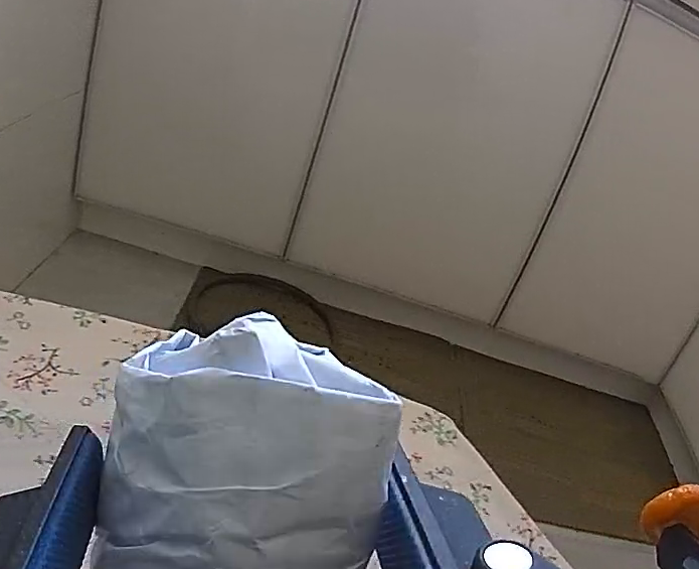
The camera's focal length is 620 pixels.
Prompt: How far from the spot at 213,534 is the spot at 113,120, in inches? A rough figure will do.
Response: about 39 inches

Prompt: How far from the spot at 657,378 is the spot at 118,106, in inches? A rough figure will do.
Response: about 45 inches

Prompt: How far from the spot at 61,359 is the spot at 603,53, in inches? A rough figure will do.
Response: about 34 inches

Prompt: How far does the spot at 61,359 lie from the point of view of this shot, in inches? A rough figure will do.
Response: about 17 inches

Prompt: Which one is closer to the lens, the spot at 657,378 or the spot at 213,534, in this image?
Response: the spot at 213,534

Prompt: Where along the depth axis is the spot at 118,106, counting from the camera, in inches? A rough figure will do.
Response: about 37 inches

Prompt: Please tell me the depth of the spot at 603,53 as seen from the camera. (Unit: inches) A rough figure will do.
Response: about 34 inches

